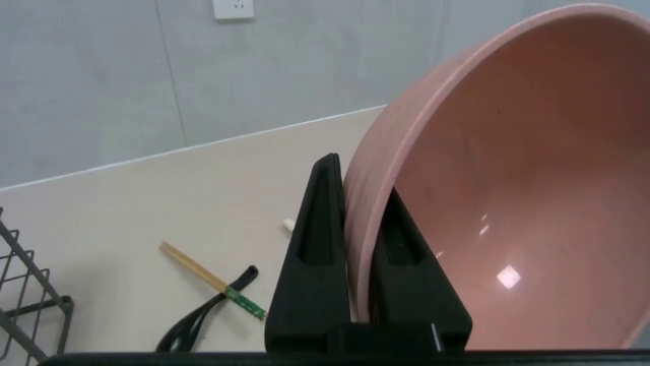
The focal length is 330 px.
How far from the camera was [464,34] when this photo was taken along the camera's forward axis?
1.073m

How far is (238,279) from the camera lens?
1.442 ft

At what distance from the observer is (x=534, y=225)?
15.5 centimetres

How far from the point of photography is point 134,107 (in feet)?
2.059

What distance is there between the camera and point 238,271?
459 millimetres

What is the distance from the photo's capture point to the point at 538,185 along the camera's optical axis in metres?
0.151

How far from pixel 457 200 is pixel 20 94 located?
27.02 inches

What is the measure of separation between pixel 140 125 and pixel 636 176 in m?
0.722

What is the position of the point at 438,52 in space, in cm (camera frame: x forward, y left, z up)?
(104.4, -35.7, 44.1)

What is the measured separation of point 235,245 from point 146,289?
12.9 centimetres

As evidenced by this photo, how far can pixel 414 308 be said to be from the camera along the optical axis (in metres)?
0.065

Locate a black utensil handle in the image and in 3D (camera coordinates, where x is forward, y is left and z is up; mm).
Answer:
(203, 320), at (392, 144, -153)

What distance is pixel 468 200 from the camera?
15.3 cm

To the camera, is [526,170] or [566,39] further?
[526,170]

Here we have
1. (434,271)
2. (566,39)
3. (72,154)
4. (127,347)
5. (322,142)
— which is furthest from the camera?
(322,142)

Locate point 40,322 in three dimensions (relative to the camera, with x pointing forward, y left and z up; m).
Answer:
(0.377, 0.327, -0.149)

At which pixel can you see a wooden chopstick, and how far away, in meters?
(203, 273), 0.437 meters

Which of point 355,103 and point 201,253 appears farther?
point 355,103

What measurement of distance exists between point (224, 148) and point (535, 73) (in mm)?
705
